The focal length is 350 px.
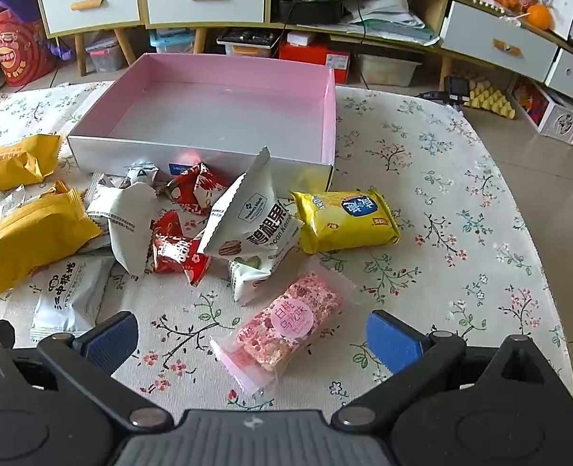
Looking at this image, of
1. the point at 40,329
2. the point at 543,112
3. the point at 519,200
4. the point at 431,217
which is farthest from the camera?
the point at 543,112

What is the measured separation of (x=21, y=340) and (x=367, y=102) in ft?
1.545

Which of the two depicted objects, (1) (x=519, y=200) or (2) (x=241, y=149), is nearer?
(2) (x=241, y=149)

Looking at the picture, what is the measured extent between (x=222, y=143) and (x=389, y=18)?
87.8 cm

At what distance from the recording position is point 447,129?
429 mm

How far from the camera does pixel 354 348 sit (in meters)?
0.237

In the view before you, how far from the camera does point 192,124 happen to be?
1.235 ft

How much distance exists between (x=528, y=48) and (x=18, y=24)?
1830 millimetres

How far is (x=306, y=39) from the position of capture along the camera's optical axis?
0.998 meters

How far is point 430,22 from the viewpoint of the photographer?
0.931 meters

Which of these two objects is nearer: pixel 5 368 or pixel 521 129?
pixel 5 368

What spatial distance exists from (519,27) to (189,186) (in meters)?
1.189

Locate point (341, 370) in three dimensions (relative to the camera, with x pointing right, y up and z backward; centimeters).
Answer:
(3.8, -9.3, -22.5)

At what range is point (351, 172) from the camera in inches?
13.87

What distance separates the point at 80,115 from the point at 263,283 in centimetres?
34.3

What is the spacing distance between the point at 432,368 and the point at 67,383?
8.3cm

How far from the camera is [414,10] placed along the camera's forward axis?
967 mm

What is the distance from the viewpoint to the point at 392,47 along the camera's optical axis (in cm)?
99.0

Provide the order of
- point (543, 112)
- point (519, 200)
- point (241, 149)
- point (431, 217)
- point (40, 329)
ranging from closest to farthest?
point (40, 329)
point (431, 217)
point (241, 149)
point (519, 200)
point (543, 112)

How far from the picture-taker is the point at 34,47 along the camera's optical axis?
97.7cm

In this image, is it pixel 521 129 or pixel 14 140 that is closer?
pixel 14 140

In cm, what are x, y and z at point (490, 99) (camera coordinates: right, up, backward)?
(80.2, 50.8, -113.5)

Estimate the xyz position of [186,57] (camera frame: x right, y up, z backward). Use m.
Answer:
(-0.125, 0.228, -0.406)
